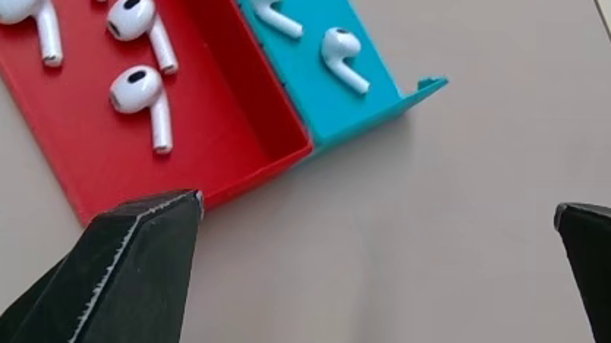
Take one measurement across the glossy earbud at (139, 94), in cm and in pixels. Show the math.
True span ≈ 2.3 cm
Edges: (121, 75), (171, 127)
Span in pixels = √((171 − 121)² + (127 − 75)²) = 72 px
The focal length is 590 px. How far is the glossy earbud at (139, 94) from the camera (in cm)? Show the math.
Depth = focal length × true span ÷ span in pixels = 590 × 2.3 ÷ 72 = 18.8 cm
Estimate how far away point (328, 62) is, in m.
0.245
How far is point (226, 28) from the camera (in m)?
0.209
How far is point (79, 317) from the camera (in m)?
0.060
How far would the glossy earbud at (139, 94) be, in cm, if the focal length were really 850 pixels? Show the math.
Depth = focal length × true span ÷ span in pixels = 850 × 2.3 ÷ 72 = 27.2 cm
